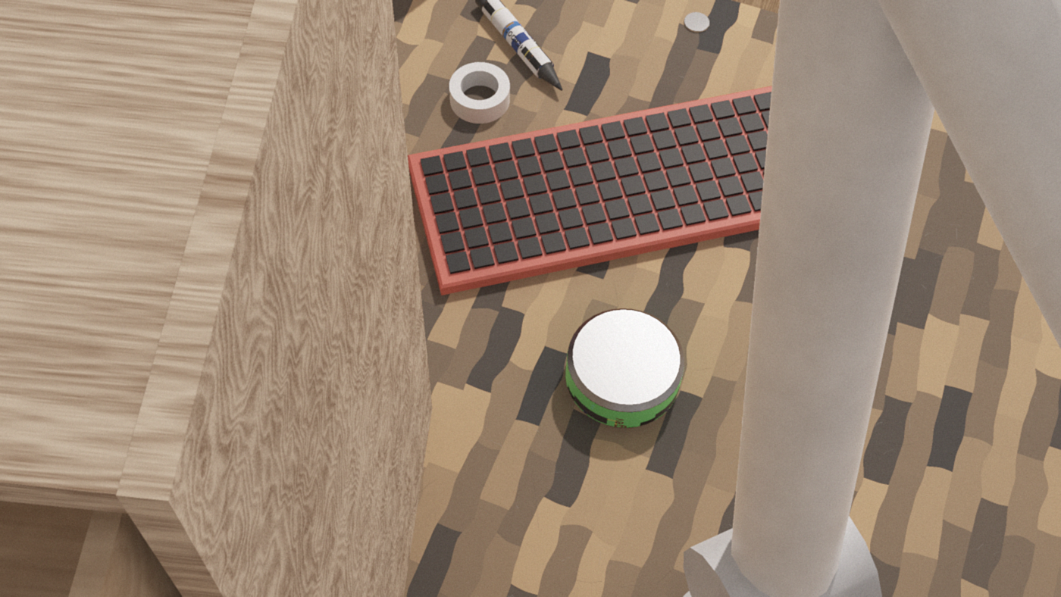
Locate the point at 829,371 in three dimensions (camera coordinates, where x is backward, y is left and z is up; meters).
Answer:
(-0.541, -0.124, -0.030)

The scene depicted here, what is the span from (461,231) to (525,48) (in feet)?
0.632

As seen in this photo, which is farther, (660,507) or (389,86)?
(660,507)

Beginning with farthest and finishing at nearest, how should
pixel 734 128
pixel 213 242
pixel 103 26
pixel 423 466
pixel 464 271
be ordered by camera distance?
pixel 734 128, pixel 464 271, pixel 423 466, pixel 103 26, pixel 213 242

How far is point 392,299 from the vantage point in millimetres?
687

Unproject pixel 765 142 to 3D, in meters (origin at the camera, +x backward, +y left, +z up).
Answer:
(-1.065, -0.192, 0.127)

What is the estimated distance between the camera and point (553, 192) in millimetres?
1039

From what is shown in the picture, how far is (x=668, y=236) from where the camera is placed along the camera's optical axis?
1020mm

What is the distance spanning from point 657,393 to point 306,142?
52.6 cm

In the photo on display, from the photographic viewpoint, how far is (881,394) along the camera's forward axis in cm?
96.8

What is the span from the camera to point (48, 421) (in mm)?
333

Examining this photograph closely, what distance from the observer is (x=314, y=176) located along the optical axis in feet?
1.505

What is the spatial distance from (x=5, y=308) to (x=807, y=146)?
0.267 m

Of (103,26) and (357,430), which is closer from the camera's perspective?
(103,26)

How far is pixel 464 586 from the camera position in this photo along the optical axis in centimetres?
88.6

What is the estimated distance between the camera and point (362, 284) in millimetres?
587

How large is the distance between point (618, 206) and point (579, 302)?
0.283 feet

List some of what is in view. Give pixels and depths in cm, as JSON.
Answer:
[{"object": "can", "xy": [624, 367], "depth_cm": 93.6}, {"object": "coin", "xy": [696, 22], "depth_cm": 115.1}]
